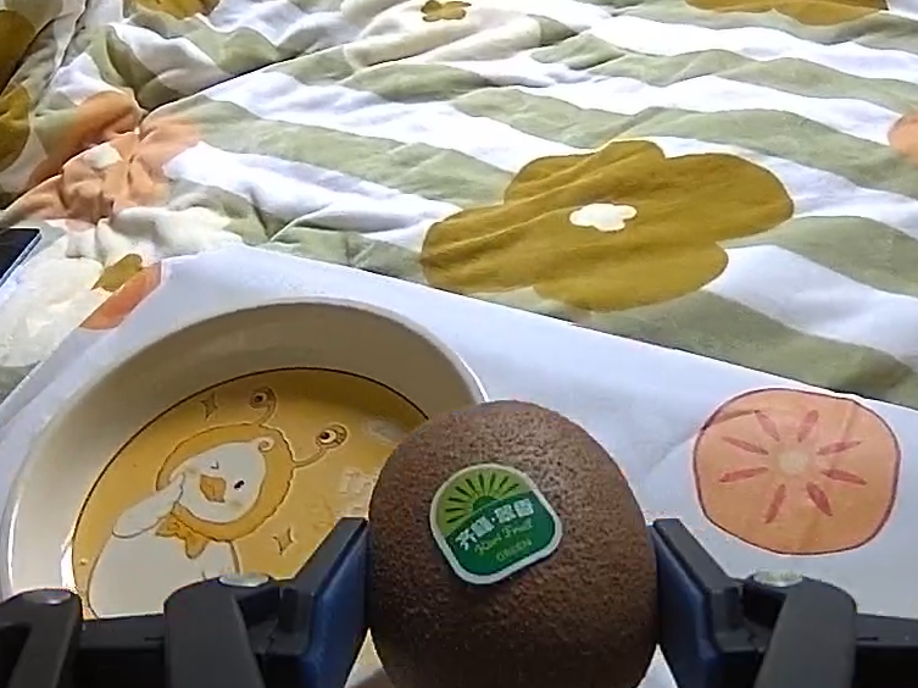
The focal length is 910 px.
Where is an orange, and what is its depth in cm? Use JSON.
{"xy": [791, 472], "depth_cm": 33.0}
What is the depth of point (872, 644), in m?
0.085
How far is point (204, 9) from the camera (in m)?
1.139
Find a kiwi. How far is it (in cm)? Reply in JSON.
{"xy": [540, 653], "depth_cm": 11.5}
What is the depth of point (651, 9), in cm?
105.1
